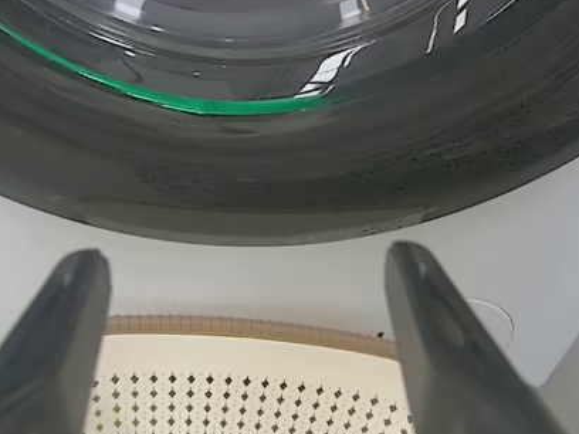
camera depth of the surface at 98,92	32.5 centimetres.
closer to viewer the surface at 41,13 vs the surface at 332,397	The surface at 41,13.
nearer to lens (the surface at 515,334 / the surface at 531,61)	The surface at 531,61.
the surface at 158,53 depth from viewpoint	33.8 centimetres.
